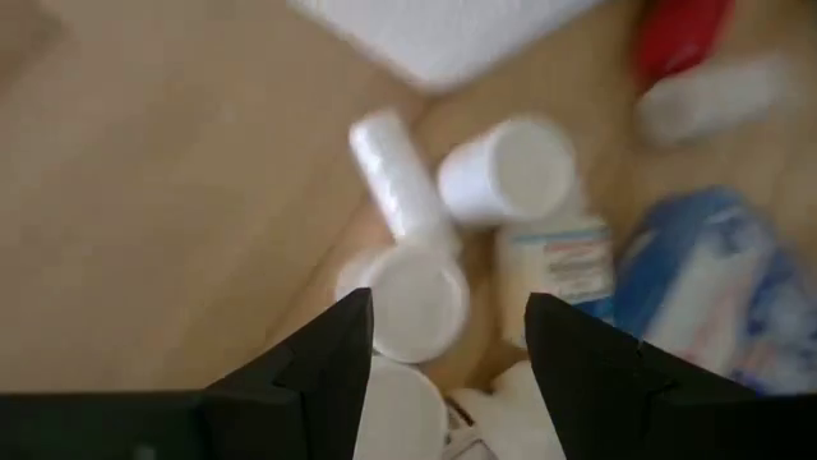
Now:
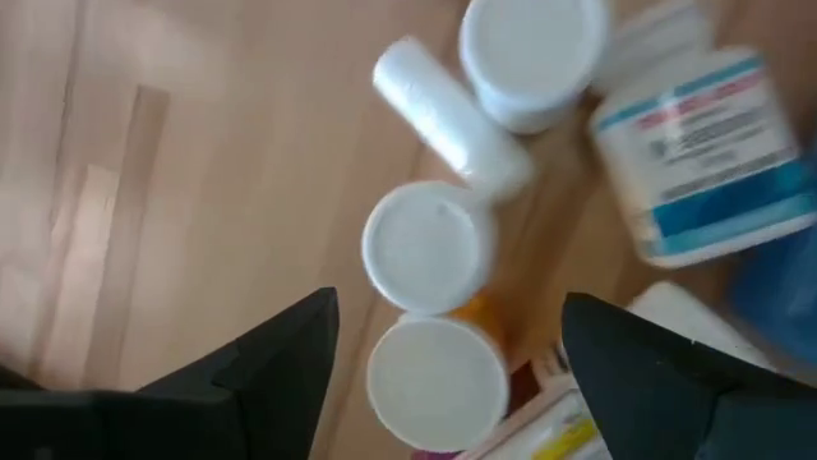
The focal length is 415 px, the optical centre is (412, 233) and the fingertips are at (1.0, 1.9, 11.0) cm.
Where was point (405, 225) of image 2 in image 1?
[408, 281]
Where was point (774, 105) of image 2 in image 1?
[608, 261]
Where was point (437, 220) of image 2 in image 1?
[434, 283]
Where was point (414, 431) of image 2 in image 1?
out of view
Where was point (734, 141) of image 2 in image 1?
[588, 276]
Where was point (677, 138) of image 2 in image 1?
[561, 264]
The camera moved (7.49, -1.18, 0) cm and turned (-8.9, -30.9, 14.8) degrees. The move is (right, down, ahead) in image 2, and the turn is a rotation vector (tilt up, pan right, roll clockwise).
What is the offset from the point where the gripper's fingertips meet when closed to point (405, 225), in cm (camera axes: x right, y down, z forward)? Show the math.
In image 1: (408, 281)
Lens distortion: small
Corrected for the turn = (408, 281) rotated by (8.9, 30.9, -14.8) degrees = (658, 185)
Shift in x = 658 − 405 = 253 px
Pixels from centre = 658 − 412 = 246 px
Depth = (focal length × move right − pixels from centre × move ahead) ÷ shift = (415 × 7.49 − 246 × 0) ÷ 253 = (3108.35 − 0) ÷ 253 = 3108.35 ÷ 253 = 12.3 cm
Right of the camera = (x − centre x) × depth ÷ focal length = (405 − 412) × 12.3 ÷ 415 = -0.2 cm
Down from the camera = (y − centre y) × depth ÷ focal length = (225 − 233) × 12.3 ÷ 415 = -0.2 cm
From the fingertips = (right, down, depth) − fingertips = (-0.2, -0.2, 12.3) − (1.0, 1.9, 11.0) = (-1.2, -2.1, 1.3) cm
Between the fingers? no
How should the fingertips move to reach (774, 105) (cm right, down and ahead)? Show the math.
In image 1: (608, 261)
Lens distortion: small
Corrected for the turn = (608, 261) rotated by (8.9, 30.9, -14.8) degrees = (1027, 66)
Shift in x = 1027 − 774 = 253 px
Pixels from centre = 1027 − 412 = 615 px
Depth = (focal length × move right − pixels from centre × move ahead) ÷ shift = (415 × 7.49 − 615 × 0) ÷ 253 = (3108.35 − 0) ÷ 253 = 3108.35 ÷ 253 = 12.3 cm
Right of the camera ≈ 10.9 cm
Down from the camera ≈ -3.9 cm
From the fingertips = (right, down, depth) − fingertips = (10.9, -3.9, 12.3) − (1.0, 1.9, 11.0) = (9.9, -5.8, 1.3) cm
Between the fingers? no
